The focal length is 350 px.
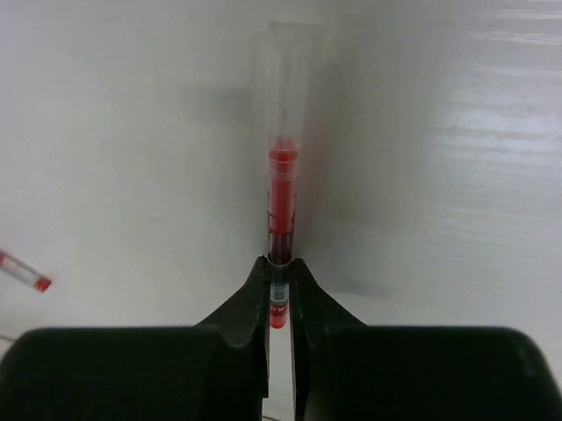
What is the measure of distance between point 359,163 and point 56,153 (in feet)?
0.427

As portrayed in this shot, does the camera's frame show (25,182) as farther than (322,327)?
Yes

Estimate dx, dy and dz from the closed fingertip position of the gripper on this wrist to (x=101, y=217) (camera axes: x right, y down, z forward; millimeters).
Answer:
(-90, -20, 23)

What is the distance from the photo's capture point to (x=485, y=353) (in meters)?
0.033

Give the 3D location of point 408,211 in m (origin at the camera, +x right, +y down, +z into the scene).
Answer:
(0.042, -0.001, 0.119)

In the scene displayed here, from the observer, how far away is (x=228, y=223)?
14.9 centimetres

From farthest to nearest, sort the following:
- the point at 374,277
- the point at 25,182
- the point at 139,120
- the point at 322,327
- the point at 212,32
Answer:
1. the point at 25,182
2. the point at 374,277
3. the point at 139,120
4. the point at 212,32
5. the point at 322,327

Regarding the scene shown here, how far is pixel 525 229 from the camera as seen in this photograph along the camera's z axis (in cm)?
11.1

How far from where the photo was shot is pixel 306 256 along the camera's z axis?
14.8 centimetres

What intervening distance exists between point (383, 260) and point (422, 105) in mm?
65

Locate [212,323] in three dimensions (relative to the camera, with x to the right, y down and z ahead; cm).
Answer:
(-1.7, 2.5, 8.1)

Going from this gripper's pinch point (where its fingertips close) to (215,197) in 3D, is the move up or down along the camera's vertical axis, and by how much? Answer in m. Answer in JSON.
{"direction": "up", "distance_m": 0.028}

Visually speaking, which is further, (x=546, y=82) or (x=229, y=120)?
(x=229, y=120)

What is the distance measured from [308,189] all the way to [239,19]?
0.189 feet

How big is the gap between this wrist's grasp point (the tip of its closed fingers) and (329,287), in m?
0.027

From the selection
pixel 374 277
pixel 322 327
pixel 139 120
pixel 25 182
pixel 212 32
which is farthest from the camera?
pixel 25 182

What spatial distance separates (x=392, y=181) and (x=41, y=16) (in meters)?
0.124

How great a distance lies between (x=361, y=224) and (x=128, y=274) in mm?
146

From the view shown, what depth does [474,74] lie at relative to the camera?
8.6 centimetres

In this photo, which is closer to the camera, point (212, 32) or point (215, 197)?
point (212, 32)

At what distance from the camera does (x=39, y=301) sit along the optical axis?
0.895 ft

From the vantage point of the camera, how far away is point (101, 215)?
17.1cm

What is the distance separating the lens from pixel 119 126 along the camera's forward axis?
0.425 feet

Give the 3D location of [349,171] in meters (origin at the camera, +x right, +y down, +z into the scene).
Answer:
(0.021, -0.014, 0.115)

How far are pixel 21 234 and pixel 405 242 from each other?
22.0 centimetres

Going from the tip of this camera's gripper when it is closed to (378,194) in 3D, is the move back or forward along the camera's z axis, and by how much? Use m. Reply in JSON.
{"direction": "back", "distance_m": 0.031}

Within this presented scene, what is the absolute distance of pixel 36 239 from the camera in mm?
206
